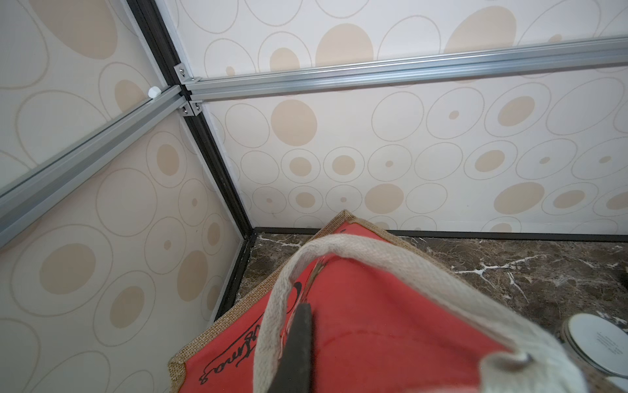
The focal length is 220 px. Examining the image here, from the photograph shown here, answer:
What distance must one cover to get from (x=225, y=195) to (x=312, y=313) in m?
0.59

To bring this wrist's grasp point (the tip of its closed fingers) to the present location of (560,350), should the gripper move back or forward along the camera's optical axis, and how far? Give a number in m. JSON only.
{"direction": "back", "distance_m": 0.023}

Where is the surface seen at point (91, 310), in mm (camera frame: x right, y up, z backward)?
(-305, -148, -303)

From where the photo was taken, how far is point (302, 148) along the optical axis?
538mm

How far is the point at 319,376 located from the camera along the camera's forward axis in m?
0.06

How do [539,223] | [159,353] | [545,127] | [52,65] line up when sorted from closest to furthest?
[52,65] < [159,353] < [545,127] < [539,223]

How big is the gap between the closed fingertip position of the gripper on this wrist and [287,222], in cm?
63.0

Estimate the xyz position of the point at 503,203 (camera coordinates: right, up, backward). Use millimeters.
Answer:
(509, -17, -581)

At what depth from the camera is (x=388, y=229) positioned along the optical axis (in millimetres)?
686

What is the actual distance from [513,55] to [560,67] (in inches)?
4.52

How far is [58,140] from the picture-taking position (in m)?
0.27

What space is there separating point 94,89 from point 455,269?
0.78 metres

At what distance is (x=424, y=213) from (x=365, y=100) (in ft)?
1.19

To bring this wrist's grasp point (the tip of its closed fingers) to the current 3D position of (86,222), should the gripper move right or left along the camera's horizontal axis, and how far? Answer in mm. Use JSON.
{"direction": "left", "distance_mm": 307}

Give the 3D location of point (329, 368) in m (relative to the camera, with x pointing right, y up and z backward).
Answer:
(0.005, -0.047, -0.063)

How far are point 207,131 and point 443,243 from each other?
669 millimetres

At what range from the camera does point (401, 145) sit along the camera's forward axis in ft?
1.66

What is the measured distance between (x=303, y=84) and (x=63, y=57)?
0.33 meters

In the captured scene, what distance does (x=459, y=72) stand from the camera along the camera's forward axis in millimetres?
367

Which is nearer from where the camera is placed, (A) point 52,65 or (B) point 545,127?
(A) point 52,65

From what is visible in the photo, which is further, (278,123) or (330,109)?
(278,123)

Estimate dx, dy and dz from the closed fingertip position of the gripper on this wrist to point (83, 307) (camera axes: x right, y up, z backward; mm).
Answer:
(-306, -90, -199)

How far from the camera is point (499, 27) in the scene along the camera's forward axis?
0.35m

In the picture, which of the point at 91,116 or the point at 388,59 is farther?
the point at 388,59

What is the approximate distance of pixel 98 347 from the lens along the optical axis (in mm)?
312

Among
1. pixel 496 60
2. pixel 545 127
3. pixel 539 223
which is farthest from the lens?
pixel 539 223

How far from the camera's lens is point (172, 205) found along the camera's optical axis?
1.483ft
